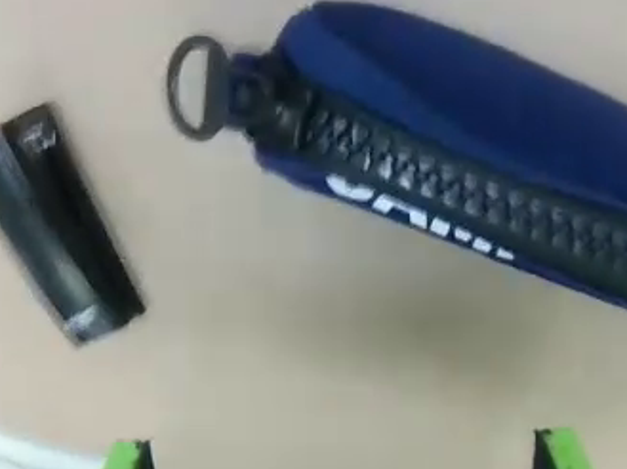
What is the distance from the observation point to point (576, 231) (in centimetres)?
21.9

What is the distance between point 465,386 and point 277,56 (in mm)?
188

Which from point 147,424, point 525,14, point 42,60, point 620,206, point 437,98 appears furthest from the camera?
point 147,424

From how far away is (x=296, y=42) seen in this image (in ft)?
0.779

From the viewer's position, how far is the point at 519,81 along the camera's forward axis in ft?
0.866

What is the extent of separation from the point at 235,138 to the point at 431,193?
0.416 ft

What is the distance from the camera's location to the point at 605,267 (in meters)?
0.220

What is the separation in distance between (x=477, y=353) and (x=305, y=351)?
85mm

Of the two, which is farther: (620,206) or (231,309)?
(231,309)

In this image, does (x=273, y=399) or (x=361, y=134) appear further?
(x=273, y=399)

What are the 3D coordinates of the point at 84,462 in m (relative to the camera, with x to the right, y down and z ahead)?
(-0.200, 0.197, 0.552)

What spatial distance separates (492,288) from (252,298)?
0.117 metres

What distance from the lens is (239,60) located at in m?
0.248

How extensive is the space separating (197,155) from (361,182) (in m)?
0.123

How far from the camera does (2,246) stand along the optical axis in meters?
0.354

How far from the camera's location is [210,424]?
14.07 inches

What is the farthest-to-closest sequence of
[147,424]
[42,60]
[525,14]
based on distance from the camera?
[147,424], [42,60], [525,14]

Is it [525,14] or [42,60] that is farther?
[42,60]

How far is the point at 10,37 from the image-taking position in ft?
1.075

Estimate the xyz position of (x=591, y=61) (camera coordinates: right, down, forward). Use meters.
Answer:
(0.125, -0.079, 0.287)

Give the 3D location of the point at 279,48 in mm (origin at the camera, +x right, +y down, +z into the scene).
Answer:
(-13, -69, 248)

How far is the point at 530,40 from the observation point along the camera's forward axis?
0.951 ft

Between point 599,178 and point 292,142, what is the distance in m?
0.119
